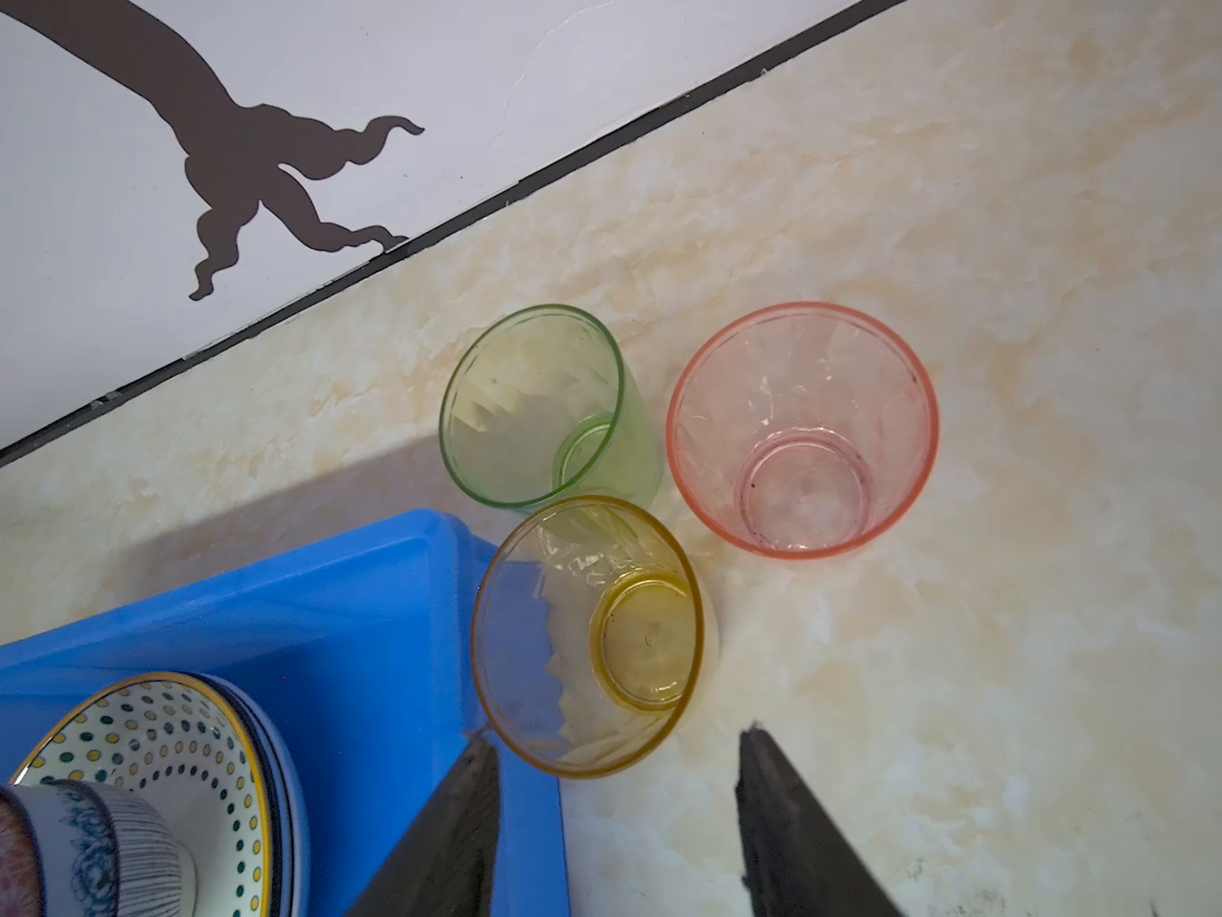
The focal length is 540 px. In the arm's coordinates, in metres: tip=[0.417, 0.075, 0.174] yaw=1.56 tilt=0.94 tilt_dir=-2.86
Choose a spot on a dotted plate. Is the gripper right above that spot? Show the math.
Dotted plate: at (160, 740)
Going straight down, the gripper lands at: (747, 730)
Gap right in the picture ≈ -0.316 m
Gap up in the picture ≈ -0.003 m
Picture right, in the arm's axes = (cos(yaw), sin(yaw)) = (cos(1.56), sin(1.56)) = (0.011, 1.000)
Picture up, in the arm's axes = (-sin(yaw), cos(yaw)) = (-1.000, 0.011)
Move = gap right × picture right + gap up × picture up = -0.316 × (0.011, 1.000) + (-0.003) × (-1.000, 0.011) = (0.000, -0.316) m
New position = tip + move = (0.417, 0.075) + (0.000, -0.316) = (0.417, -0.241) m
Length of the move = √(0.000² + (-0.316)²) = 0.316 m
Lined up (within 0.02 m)? 0.316 ≥ 0.02, so no
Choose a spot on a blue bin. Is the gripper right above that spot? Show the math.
Blue bin: at (342, 667)
Going straight down, the gripper lands at: (747, 730)
Gap right in the picture ≈ -0.225 m
Gap up in the picture ≈ 0.032 m
Picture right, in the arm's axes = (cos(yaw), sin(yaw)) = (cos(1.56), sin(1.56)) = (0.011, 1.000)
Picture up, in the arm's axes = (-sin(yaw), cos(yaw)) = (-1.000, 0.011)
Move = gap right × picture right + gap up × picture up = -0.225 × (0.011, 1.000) + 0.032 × (-1.000, 0.011) = (-0.034, -0.225) m
New position = tip + move = (0.417, 0.075) + (-0.034, -0.225) = (0.383, -0.150) m
Length of the move = √((-0.034)² + (-0.225)²) = 0.228 m
Lined up (within 0.02 m)? 0.228 ≥ 0.02, so no
